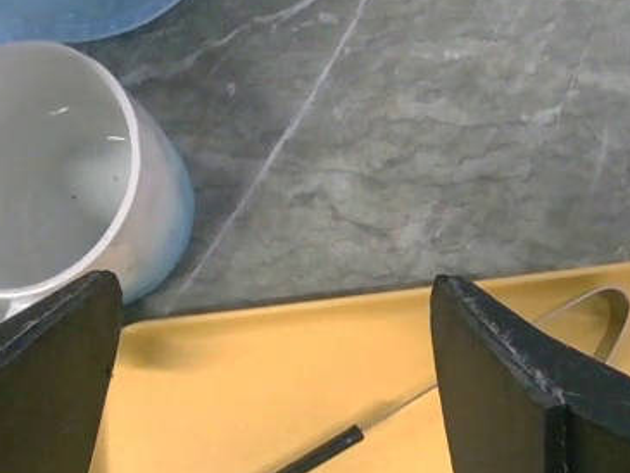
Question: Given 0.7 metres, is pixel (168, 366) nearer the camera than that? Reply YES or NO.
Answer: YES

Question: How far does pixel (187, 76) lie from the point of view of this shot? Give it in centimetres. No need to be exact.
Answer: 34 centimetres

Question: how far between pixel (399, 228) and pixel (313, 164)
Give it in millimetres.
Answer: 47 millimetres

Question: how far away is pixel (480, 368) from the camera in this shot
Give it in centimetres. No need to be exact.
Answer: 10 centimetres

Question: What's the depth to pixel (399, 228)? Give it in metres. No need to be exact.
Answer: 0.32 metres

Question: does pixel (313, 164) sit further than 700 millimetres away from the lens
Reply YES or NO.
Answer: NO

